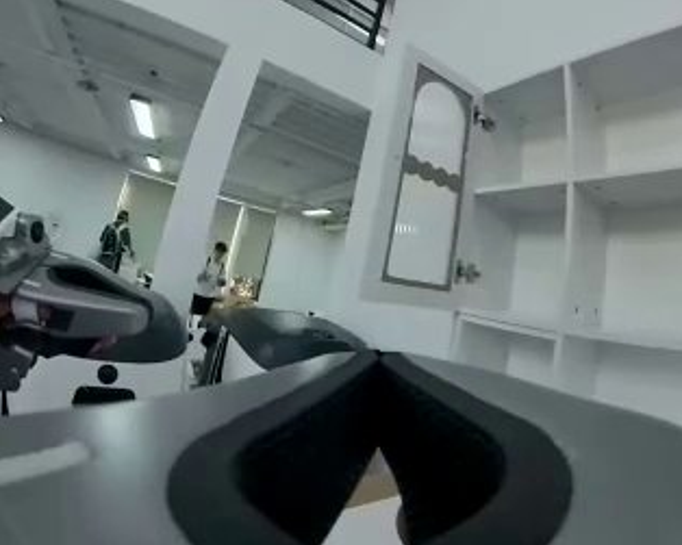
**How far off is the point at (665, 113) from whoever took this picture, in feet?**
1.7

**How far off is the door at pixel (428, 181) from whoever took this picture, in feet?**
2.4

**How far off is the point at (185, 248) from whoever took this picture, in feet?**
5.0

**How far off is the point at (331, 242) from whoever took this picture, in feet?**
17.1

